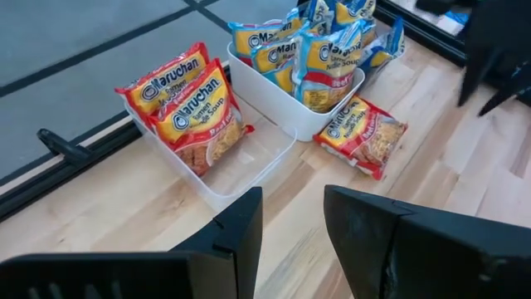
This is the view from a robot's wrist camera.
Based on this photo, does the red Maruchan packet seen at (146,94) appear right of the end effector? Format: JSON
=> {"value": false}
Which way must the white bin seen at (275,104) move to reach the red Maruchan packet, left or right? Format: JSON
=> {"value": "left"}
